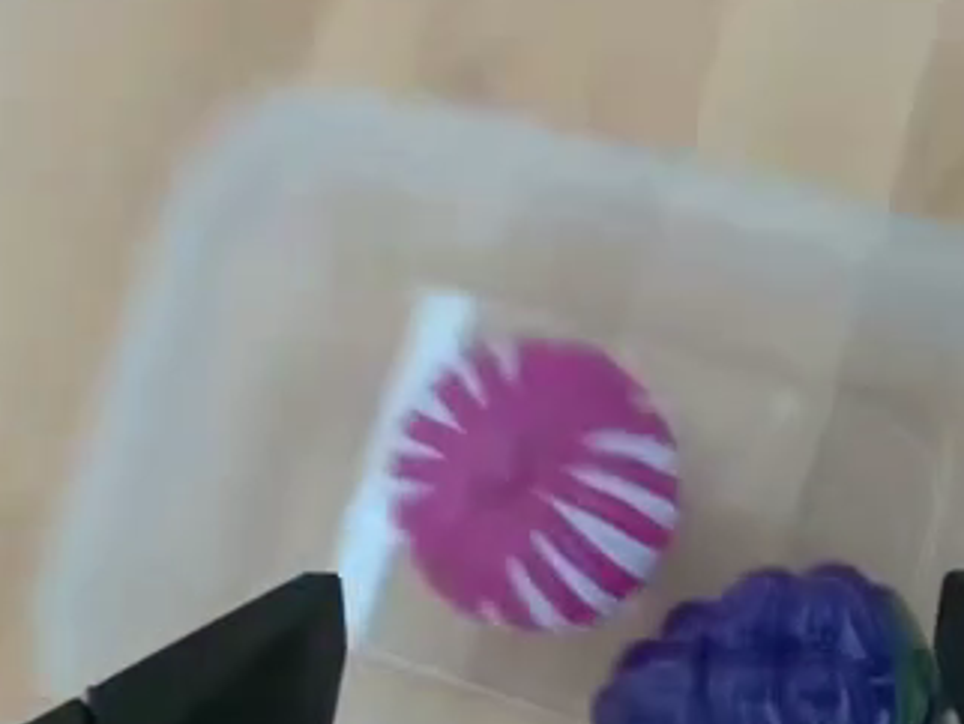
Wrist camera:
**Question:** Break down the path from the hand to the dark blue-purple fruit located at [767, 710] into its three gripper-frame parts. Tell me briefly.
**Answer:** Head 23 millimetres right, 37 millimetres down and 37 millimetres forward.

**Question:** my fingertips and the magenta spiky fruit located at [534, 486], less than 170 millimetres apart?
**Answer:** yes

